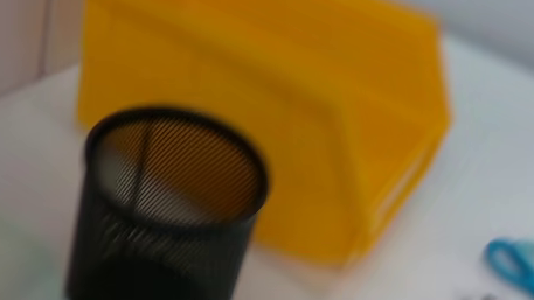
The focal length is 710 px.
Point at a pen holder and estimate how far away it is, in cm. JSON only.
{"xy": [175, 186], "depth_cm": 36.6}
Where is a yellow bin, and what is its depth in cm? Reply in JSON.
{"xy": [254, 11], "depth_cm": 51.2}
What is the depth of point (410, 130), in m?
0.465
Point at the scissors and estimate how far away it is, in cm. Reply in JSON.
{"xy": [526, 264], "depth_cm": 44.4}
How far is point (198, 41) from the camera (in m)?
0.393
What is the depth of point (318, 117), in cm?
36.4
